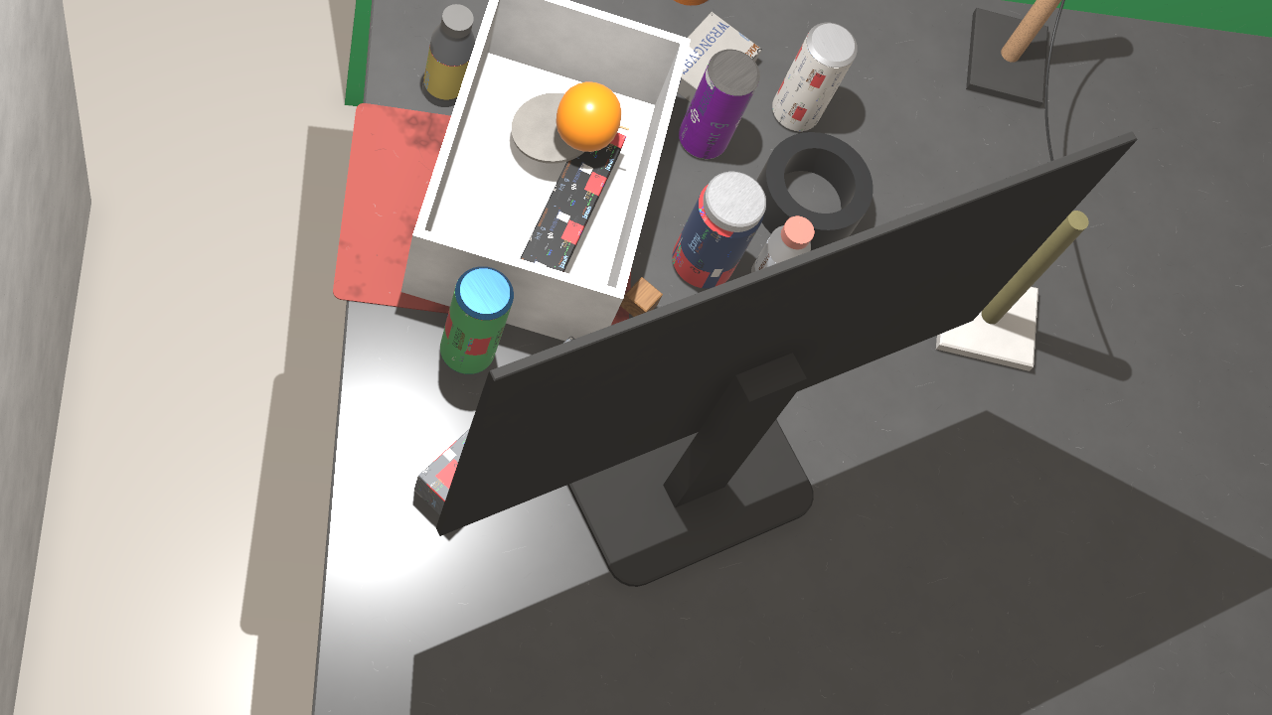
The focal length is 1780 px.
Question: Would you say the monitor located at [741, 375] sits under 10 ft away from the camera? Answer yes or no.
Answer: yes

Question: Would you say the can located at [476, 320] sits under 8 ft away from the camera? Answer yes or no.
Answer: yes

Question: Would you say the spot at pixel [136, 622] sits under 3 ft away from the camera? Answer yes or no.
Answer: no

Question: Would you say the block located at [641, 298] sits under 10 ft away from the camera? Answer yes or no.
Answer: yes

